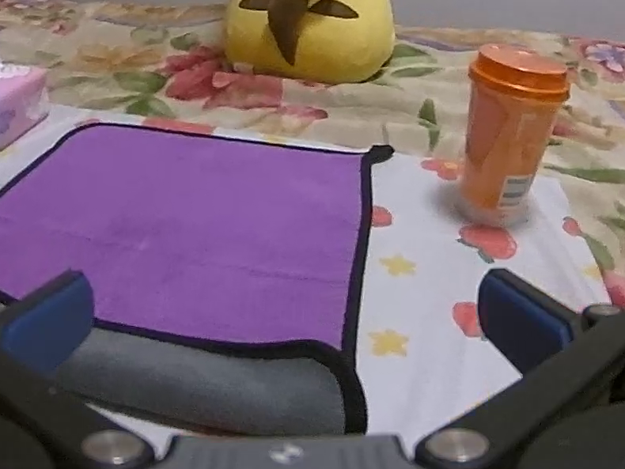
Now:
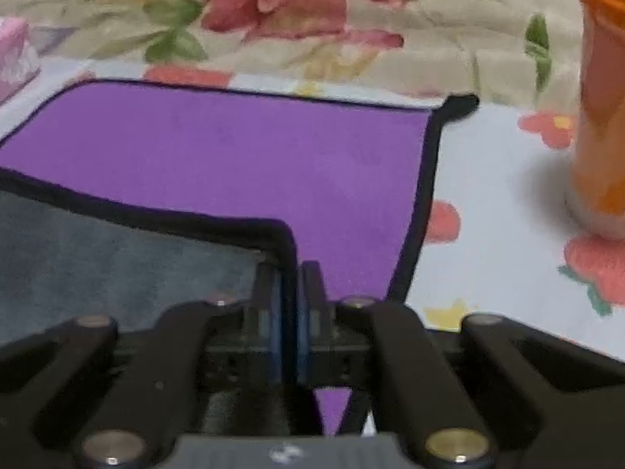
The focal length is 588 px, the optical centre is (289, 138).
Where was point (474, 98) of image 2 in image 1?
[390, 148]
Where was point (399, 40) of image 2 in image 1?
[324, 114]
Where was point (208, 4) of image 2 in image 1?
[171, 77]
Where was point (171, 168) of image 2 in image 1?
[189, 182]
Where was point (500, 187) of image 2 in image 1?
[414, 199]
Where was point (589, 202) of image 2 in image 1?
[473, 203]
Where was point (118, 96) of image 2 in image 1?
[124, 135]
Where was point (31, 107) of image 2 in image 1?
[52, 139]
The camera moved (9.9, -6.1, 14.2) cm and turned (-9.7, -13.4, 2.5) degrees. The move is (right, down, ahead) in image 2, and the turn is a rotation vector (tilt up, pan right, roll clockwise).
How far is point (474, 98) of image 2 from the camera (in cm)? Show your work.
Same point in image 1: (390, 148)
Lens distortion: too large to triangulate
Depth by eye: about 36.5 cm
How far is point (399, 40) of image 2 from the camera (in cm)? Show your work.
Same point in image 1: (324, 114)
Lens distortion: small
Without the rotation = (324, 114) rotated by (9.7, 13.4, -2.5) degrees = (466, 4)
Parallax in x = 466 - 399 = 67 px
Pixels from centre = 466 - 289 = 177 px
Depth = (focal length * move right - pixels from centre * move ahead) / parallax = (588 * 9.9 - 177 * 14.2) / 67 = (5821.2 - 2513.4) / 67 = 3307.8 / 67 = 49.4 cm
